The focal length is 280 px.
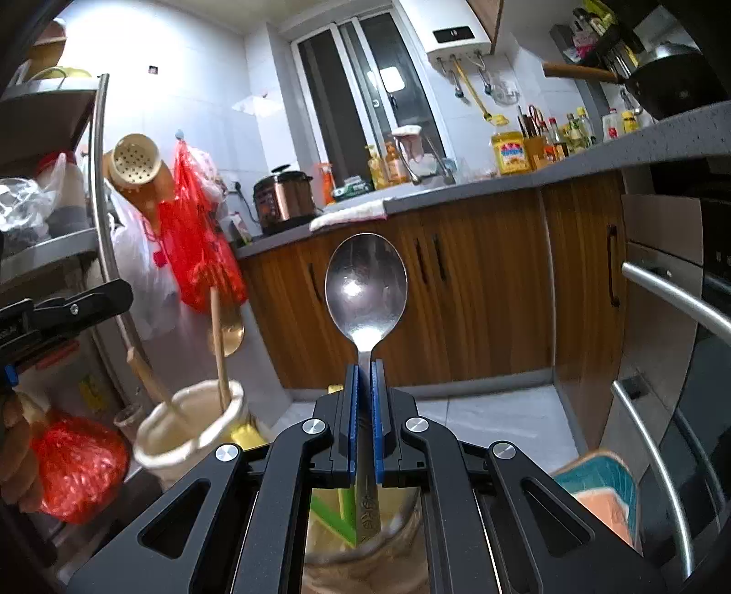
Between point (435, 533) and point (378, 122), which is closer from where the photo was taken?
point (435, 533)

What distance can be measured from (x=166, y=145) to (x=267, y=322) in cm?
89.6

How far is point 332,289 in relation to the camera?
13.8 centimetres

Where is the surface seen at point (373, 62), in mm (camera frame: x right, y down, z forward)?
(51, -1480, 1272)

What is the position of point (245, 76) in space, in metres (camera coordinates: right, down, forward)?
(-0.742, -1.388, 1.197)

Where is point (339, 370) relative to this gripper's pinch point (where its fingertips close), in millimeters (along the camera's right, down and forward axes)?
(-112, 248, 1025)

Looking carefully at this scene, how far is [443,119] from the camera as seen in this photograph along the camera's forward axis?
119.3cm

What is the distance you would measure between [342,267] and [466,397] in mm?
1063

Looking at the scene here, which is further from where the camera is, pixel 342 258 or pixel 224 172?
pixel 224 172

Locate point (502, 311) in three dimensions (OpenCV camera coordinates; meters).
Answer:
(0.461, 0.029, 0.872)

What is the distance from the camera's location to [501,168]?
103.9cm

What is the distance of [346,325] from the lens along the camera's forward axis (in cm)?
13.2

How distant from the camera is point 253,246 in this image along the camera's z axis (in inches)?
41.53

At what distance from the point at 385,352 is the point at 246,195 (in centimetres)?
98.8

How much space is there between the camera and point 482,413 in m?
0.927

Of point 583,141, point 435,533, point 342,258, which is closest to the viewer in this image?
point 435,533

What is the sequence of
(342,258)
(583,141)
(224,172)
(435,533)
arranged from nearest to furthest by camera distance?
1. (435,533)
2. (342,258)
3. (583,141)
4. (224,172)

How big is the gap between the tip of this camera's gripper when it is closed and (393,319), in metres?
0.031

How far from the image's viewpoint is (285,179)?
3.584ft

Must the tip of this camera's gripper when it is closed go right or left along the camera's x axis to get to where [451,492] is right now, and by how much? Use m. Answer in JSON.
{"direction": "right", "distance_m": 0.018}

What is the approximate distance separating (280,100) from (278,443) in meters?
1.736

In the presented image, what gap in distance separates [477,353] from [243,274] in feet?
3.270

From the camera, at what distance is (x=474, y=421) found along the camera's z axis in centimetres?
90.2

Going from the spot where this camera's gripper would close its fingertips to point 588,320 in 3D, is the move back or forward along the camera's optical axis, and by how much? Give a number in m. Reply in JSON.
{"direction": "forward", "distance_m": 0.393}

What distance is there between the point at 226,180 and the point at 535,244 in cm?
129.0

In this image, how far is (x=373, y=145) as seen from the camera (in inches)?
56.46

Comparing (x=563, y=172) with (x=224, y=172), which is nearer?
(x=563, y=172)
